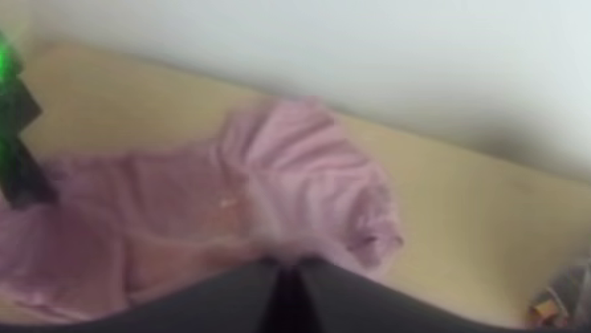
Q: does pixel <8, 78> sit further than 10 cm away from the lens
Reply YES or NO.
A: YES
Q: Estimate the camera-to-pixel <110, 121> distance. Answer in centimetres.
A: about 62.8 cm
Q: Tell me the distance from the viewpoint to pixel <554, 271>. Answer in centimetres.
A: about 41.0 cm
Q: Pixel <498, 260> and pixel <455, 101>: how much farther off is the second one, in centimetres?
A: about 25.3 cm
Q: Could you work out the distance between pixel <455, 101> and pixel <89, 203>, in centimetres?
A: about 54.5 cm
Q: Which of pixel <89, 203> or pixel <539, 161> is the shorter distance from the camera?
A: pixel <89, 203>
